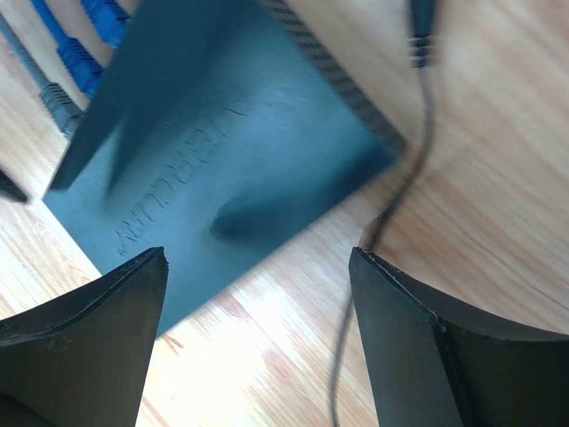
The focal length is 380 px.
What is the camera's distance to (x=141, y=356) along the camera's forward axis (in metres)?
0.117

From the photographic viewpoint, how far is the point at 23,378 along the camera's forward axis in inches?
2.30

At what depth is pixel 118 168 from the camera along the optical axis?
6.47 inches

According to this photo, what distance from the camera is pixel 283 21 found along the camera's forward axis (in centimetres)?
11.7

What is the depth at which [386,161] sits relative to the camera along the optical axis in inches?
4.59

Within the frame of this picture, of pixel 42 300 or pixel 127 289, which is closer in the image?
pixel 127 289

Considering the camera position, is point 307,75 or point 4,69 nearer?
point 307,75

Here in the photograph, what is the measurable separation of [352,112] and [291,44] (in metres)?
0.027

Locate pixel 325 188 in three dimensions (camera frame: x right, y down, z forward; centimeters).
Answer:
(1.3, -0.8, 12.7)

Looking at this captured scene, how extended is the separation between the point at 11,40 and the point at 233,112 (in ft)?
0.501

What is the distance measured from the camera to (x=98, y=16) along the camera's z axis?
0.490 feet

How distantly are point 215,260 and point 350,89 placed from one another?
86 millimetres

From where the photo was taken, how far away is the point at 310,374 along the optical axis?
0.194 meters

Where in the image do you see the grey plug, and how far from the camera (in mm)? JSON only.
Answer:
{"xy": [57, 102], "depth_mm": 177}

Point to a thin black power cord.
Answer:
(418, 167)

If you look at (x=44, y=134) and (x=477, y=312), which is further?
(x=44, y=134)

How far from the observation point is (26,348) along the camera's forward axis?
0.194 ft

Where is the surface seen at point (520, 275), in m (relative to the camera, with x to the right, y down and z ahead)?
(0.080, 0.021, 0.135)

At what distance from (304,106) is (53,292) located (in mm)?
262

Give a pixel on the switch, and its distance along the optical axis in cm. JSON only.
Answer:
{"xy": [213, 151], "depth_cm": 14.0}
